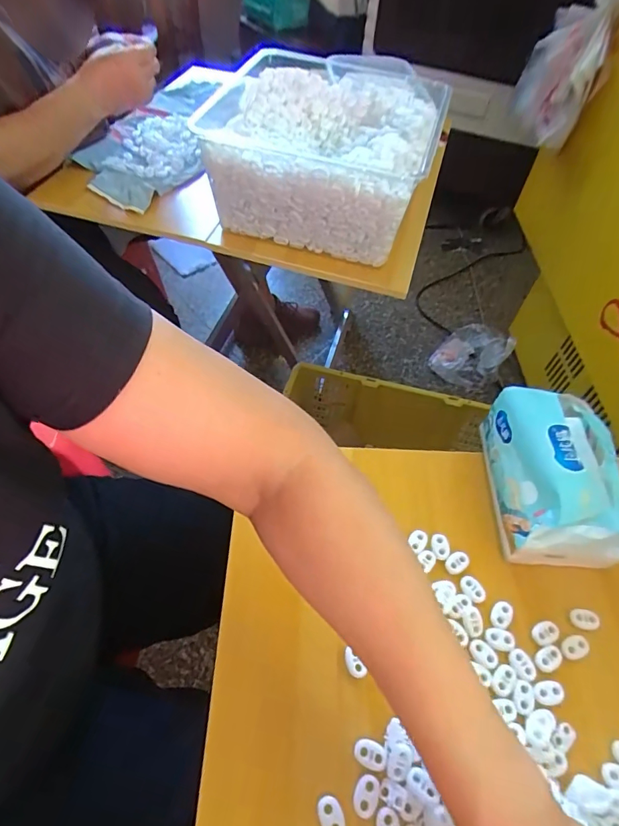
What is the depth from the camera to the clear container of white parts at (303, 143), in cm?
68.9
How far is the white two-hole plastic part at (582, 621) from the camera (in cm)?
36.2
